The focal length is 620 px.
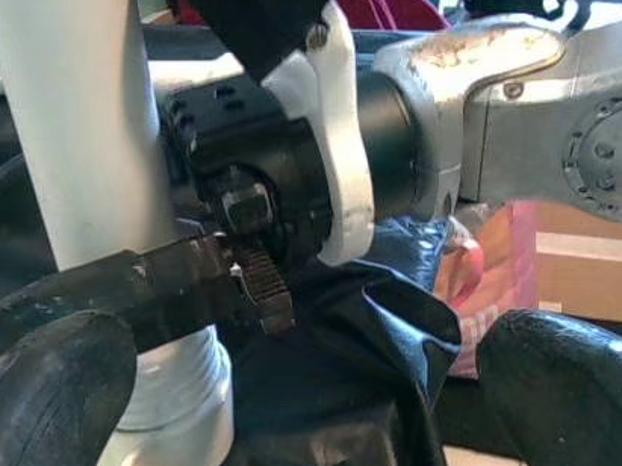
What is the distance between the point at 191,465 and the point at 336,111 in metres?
0.122

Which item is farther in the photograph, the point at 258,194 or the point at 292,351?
the point at 292,351

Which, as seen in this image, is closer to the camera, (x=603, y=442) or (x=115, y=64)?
(x=603, y=442)

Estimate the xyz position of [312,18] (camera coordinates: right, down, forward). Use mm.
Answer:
(0, -53, 157)

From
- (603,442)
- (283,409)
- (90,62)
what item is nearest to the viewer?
(603,442)

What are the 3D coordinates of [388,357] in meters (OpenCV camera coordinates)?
(0.029, 0.047, 0.234)

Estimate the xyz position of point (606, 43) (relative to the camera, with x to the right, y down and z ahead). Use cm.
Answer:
(8.6, -5.5, 19.2)

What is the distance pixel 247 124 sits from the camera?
0.583 feet

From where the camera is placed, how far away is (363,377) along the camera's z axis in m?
0.236

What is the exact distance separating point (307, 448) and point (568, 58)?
0.150m

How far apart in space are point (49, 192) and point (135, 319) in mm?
46

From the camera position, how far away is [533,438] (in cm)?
9.1

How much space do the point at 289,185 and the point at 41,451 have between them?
0.123 meters

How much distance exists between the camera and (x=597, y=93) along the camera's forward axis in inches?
7.19

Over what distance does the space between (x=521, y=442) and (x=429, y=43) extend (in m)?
0.141

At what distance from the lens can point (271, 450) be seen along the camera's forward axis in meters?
0.210

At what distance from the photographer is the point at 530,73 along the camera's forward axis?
19.5cm

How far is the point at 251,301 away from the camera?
0.173 meters

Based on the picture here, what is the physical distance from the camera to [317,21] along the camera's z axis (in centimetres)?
15.8

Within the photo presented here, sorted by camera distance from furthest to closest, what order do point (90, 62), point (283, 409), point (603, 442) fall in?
point (283, 409), point (90, 62), point (603, 442)

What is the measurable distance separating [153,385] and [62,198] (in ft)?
0.203

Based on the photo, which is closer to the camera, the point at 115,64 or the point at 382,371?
the point at 115,64

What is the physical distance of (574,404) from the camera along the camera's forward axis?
8.0 centimetres
